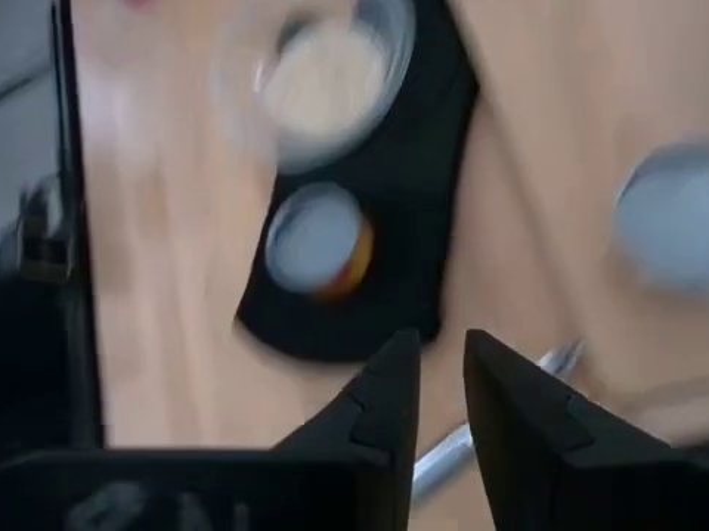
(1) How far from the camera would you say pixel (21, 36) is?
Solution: 23.0 inches
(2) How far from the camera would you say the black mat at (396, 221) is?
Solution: 13.0 inches
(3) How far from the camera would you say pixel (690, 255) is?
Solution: 7.2 inches
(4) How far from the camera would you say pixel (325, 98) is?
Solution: 14.2 inches
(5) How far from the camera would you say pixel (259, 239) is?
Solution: 14.8 inches
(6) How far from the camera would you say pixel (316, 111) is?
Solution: 14.2 inches
